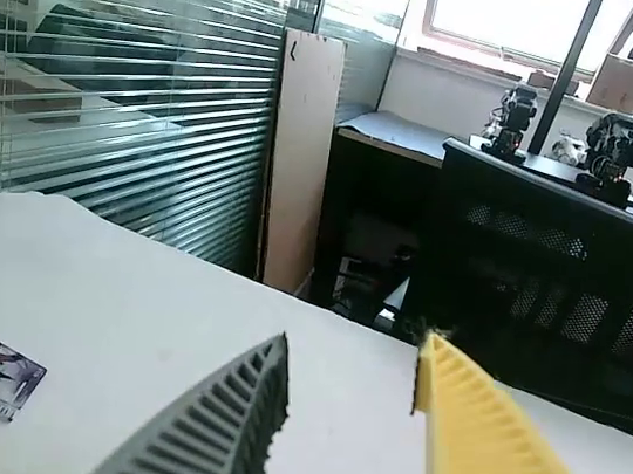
Q1. what is distance between point (233, 146) and point (186, 405)
Answer in cm. Use a full sentence.
A1. The distance of point (233, 146) from point (186, 405) is about 98 centimeters.

Q2. closer to camera: point (186, 405) or point (562, 382)? Use a full sentence.
A2. Between point (186, 405) and point (562, 382), the one that comes first in depth is point (186, 405).

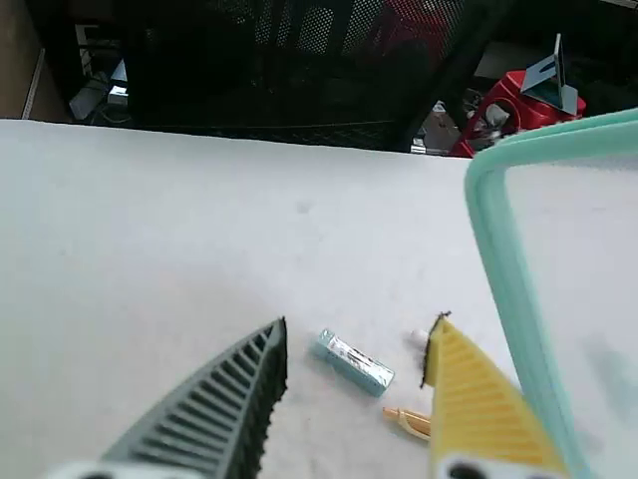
Q3. what is distance between point (100, 21) and point (325, 378)
Answer in cm. Use a full sentence.
A3. The distance of point (100, 21) from point (325, 378) is about 160 centimeters.

Q4. closer to camera: point (383, 178) or point (155, 301)? Use a full sentence.
A4. Between point (383, 178) and point (155, 301), the one that comes first in depth is point (155, 301).

